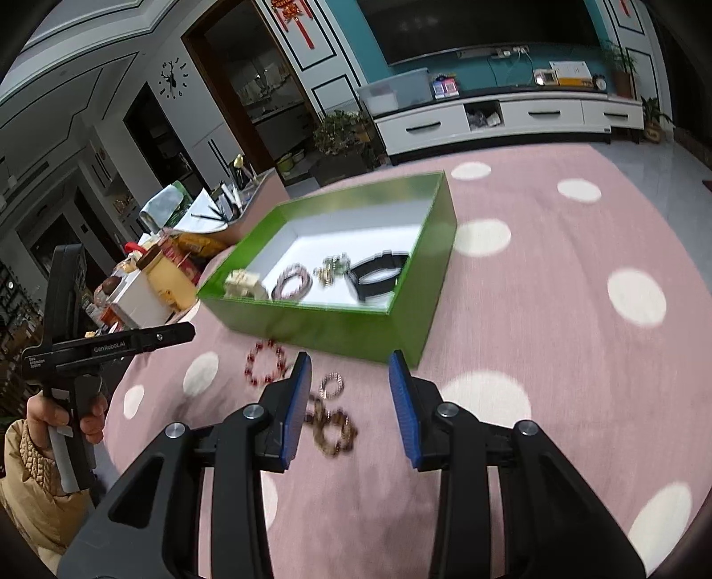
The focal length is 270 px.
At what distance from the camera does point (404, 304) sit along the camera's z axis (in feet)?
0.588

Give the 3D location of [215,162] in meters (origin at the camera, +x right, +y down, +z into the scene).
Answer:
(-1.530, -1.413, 2.545)

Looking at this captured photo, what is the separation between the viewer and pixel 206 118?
2.129 metres

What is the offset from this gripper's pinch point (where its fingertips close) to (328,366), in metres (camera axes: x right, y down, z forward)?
(-0.024, 0.035, 0.117)

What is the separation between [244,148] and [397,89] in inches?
66.71

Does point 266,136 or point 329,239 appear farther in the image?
point 266,136

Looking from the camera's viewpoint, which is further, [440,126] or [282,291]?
[440,126]

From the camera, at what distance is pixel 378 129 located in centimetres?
162.4

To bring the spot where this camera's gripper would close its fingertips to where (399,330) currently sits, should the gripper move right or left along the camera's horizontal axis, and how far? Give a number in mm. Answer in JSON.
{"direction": "right", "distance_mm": 29}

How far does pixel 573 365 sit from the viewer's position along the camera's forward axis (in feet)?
0.481

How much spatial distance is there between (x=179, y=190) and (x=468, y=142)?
5.495 ft

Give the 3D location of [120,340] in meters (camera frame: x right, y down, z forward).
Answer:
(-0.168, 0.037, 0.143)

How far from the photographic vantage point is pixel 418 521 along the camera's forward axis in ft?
0.400

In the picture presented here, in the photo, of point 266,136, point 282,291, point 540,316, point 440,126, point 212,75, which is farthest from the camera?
point 266,136

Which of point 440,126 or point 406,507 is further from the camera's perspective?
point 440,126

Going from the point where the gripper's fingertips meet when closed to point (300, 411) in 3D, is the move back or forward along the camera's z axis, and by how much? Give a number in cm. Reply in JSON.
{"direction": "back", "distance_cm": 3.7}

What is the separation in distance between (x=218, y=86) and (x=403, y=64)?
1.796m

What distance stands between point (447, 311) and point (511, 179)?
0.891 ft

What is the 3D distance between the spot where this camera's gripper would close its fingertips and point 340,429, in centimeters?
9.9

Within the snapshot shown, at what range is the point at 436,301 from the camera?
241 mm

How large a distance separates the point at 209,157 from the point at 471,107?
8.684 feet

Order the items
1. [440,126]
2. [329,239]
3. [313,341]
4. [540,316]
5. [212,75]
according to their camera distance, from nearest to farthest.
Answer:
1. [540,316]
2. [313,341]
3. [329,239]
4. [440,126]
5. [212,75]

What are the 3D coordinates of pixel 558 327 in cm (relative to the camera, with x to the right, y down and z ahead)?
(16.6, 3.1, 17.3)

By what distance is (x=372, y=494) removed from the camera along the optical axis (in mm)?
147

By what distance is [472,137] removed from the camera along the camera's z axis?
4.794 feet

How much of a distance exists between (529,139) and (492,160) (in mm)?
1476

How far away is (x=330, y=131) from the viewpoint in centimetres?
178.2
